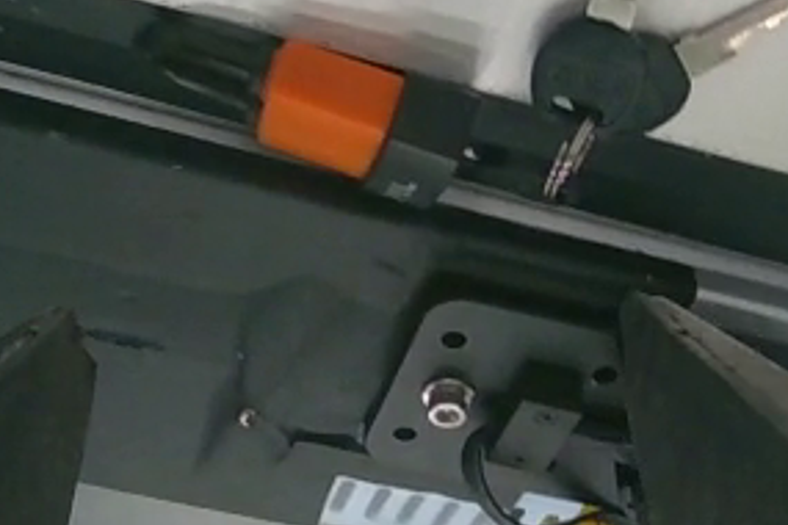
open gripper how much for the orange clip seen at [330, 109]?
approximately 27mm
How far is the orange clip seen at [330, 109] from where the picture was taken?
approximately 214mm
